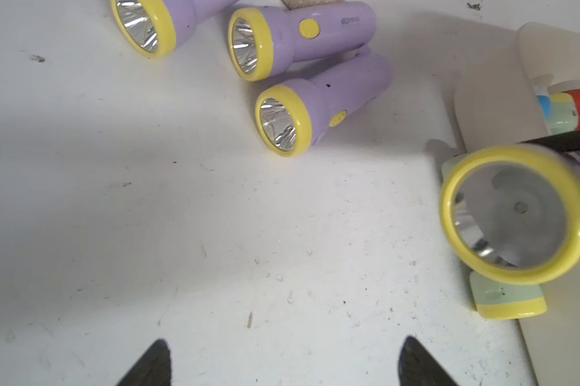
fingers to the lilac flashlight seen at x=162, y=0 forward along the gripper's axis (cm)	14.7
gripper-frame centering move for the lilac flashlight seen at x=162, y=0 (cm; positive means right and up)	(-6.9, 8.0)
